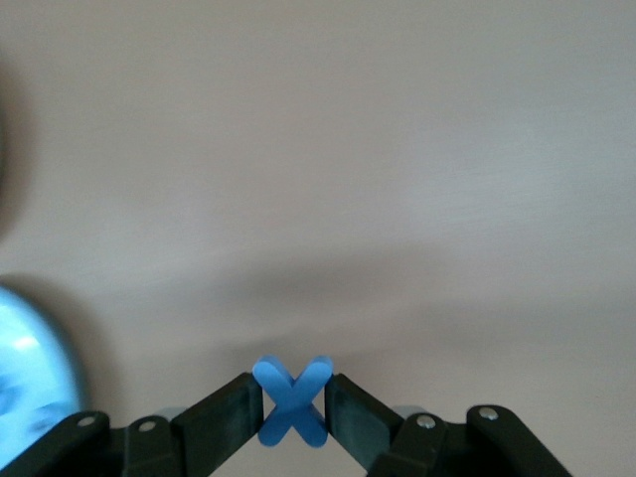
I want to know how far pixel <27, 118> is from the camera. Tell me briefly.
Along the camera's viewing axis, pixel <27, 118> is 29.8 centimetres out.
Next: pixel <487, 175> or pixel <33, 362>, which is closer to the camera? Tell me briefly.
From the camera's viewpoint, the closer of pixel <487, 175> and pixel <33, 362> is pixel <487, 175>.
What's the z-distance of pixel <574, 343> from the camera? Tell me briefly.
Pixel <574, 343> sits 22.2 centimetres from the camera.
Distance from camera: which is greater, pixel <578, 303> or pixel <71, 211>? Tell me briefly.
From the camera's viewpoint, the farther of pixel <578, 303> and pixel <71, 211> is pixel <71, 211>.
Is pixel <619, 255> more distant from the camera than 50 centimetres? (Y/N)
N.
